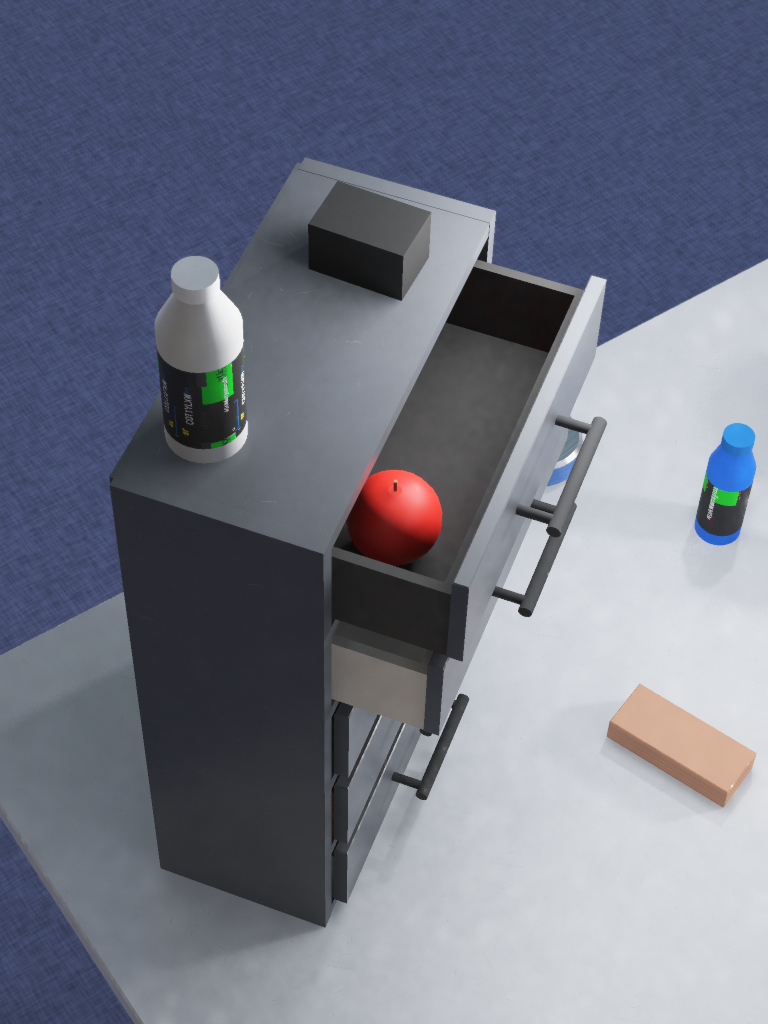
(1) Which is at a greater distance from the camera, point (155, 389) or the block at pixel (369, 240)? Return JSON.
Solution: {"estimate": "point (155, 389)"}
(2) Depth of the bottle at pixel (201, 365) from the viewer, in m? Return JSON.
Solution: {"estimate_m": 1.35}
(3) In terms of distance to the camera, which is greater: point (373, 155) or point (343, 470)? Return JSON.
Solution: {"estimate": "point (373, 155)"}
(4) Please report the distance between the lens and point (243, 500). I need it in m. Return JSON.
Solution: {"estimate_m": 1.41}
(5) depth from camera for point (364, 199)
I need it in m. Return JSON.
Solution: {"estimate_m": 1.52}
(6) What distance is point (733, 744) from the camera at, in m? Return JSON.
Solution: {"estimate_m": 1.89}
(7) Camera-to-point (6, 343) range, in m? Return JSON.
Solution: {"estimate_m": 3.41}
